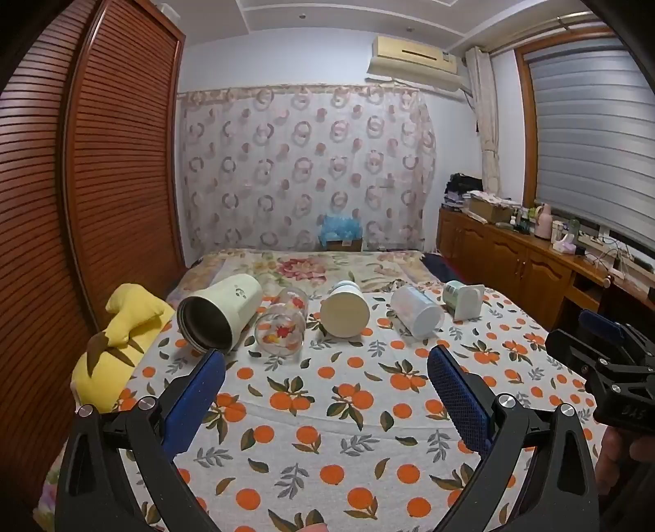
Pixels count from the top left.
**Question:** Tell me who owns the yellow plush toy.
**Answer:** Can't tell from the photo

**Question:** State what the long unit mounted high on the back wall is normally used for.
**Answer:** Cooling the room's air

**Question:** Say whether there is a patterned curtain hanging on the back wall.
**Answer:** Yes, there is

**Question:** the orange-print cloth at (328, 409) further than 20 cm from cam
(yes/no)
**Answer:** Yes.

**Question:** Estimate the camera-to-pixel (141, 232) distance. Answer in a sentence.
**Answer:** The camera is 85.1 cm from pixel (141, 232).

